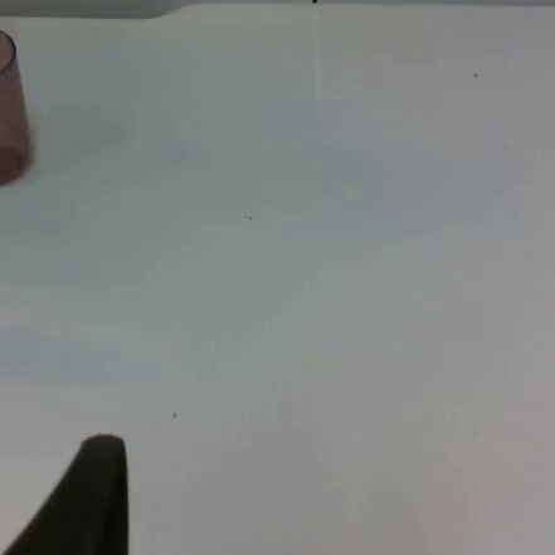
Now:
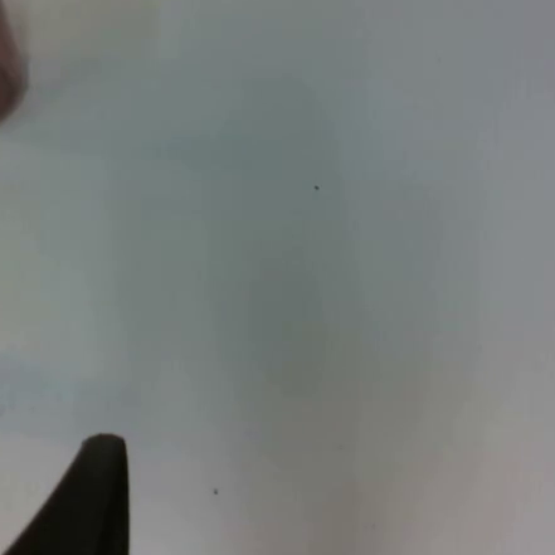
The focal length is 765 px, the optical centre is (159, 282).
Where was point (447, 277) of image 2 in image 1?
[352, 272]
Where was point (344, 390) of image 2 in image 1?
[277, 346]
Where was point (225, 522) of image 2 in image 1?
[184, 437]
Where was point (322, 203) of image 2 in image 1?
[255, 228]
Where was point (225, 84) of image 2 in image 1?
[181, 160]
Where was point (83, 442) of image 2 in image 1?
[68, 383]
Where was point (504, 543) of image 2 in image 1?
[412, 446]
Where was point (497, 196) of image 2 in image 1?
[386, 223]
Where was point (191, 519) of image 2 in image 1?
[156, 436]
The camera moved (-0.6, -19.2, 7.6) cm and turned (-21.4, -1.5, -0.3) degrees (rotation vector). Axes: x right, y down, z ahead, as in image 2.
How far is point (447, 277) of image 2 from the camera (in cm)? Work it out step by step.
Match in image 1: (352, 272)
Lens distortion: small
Corrected for the turn = (352, 272) rotated by (21.4, 1.5, 0.3) degrees = (391, -29)
Shift in y = -29 − 277 = -306 px
Pixels from centre = -29 − 282 = -311 px
Depth = (focal length × move down − pixels from centre × move ahead) / shift = (765 × (-19.2) − (-311) × 7.6) / (-306) = (-14688 − (-2363.6)) / (-306) = -12324.4 / (-306) = 40.3 cm
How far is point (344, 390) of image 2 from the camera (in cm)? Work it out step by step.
Match in image 1: (277, 346)
Lens distortion: small
Corrected for the turn = (277, 346) rotated by (21.4, 1.5, 0.3) degrees = (303, 54)
Shift in y = 54 − 390 = -336 px
Pixels from centre = 54 − 282 = -228 px
Depth = (focal length × move down − pixels from centre × move ahead) / shift = (765 × (-19.2) − (-228) × 7.6) / (-336) = (-14688 − (-1732.8)) / (-336) = -12955.2 / (-336) = 38.6 cm
